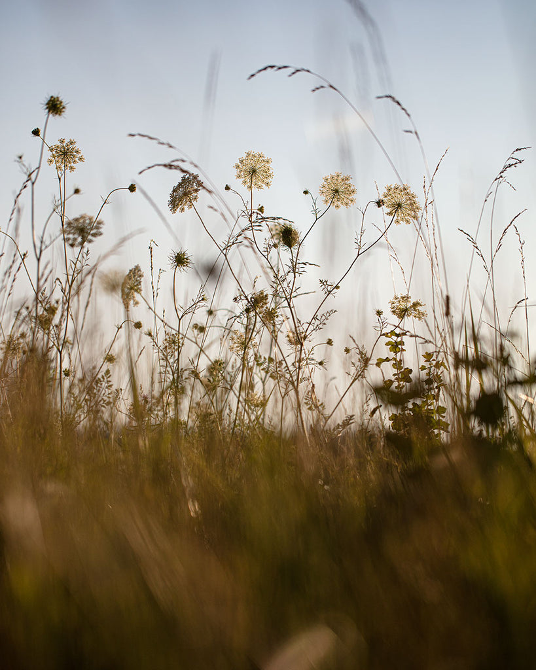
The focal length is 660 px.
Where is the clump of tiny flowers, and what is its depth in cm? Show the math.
Location: (131, 286)
Opposite edges: (127, 309), (137, 265)
Span in pixels = √((137 - 127)² + (309 - 265)²) = 45 px
Physical span ≈ 6.2 cm
Depth = focal length × physical span / span in pixels = 660 × 6.2 / 45 = 90.9 cm
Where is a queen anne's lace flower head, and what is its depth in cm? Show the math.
Location: (400, 203)
Opposite edges: (387, 186), (415, 220)
Span in pixels = √((415 - 387)² + (220 - 186)²) = 44 px
Physical span ≈ 6.4 cm
Depth = focal length × physical span / span in pixels = 660 × 6.4 / 44 = 96.0 cm
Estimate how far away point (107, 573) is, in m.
0.501
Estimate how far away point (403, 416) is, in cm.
73.4
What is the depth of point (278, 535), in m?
0.532
